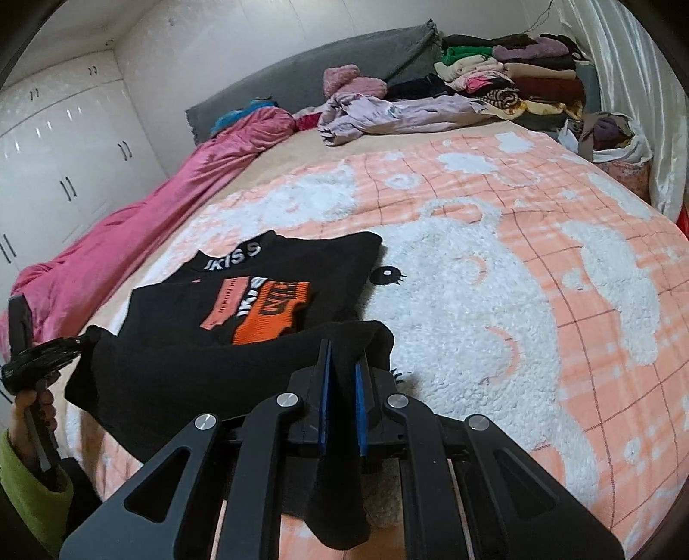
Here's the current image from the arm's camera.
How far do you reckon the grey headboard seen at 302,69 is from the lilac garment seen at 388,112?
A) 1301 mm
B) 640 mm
A)
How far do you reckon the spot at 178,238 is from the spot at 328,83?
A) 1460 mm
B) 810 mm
A)
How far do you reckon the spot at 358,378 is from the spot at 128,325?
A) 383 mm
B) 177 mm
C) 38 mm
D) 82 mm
A)
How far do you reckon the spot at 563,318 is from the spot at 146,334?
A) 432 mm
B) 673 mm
A)
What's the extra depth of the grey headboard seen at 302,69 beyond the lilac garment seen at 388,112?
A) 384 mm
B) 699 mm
B)
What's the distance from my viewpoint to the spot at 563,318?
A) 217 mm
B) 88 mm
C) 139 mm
C)
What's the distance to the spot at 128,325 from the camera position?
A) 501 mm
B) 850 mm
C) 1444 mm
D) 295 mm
D)
